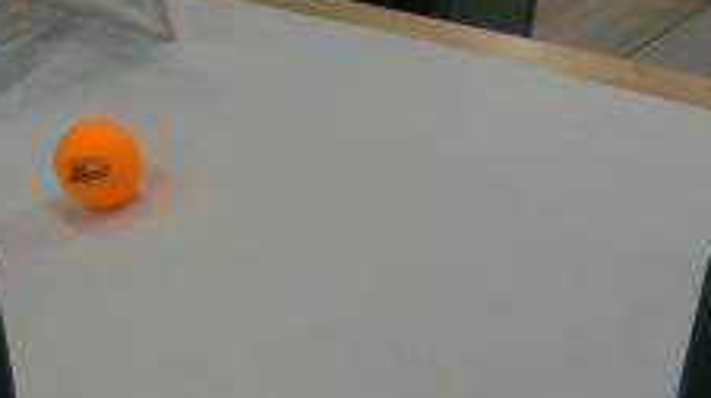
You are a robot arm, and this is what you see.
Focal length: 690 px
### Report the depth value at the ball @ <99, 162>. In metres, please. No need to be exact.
0.30

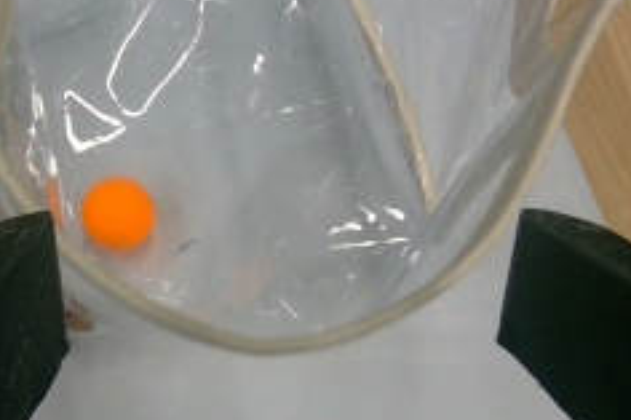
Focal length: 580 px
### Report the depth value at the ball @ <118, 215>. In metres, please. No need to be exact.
0.31

